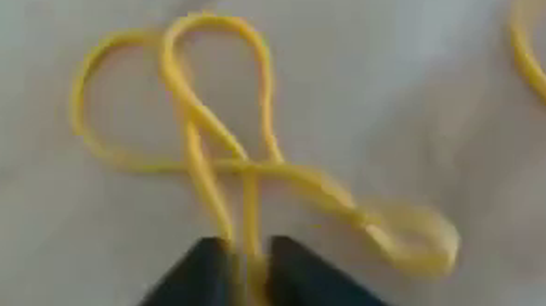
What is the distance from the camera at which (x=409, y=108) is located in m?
0.127

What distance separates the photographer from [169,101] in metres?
0.124

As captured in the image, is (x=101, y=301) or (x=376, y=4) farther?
(x=376, y=4)

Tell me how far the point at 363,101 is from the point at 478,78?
0.024 meters

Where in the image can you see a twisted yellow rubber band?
(231,191)

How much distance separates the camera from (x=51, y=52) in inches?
4.98

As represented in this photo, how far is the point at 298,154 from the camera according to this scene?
0.122 metres

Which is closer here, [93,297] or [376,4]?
[93,297]

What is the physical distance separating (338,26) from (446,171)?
3.7cm

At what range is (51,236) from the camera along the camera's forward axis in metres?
0.114

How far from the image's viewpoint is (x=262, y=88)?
126 mm

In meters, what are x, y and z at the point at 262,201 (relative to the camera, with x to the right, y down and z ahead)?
(-0.002, 0.009, 0.119)

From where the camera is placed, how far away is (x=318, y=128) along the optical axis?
124mm

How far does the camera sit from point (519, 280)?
0.117m

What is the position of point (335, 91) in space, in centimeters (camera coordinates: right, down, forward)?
(1.2, -1.3, 12.7)

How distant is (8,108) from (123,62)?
26mm
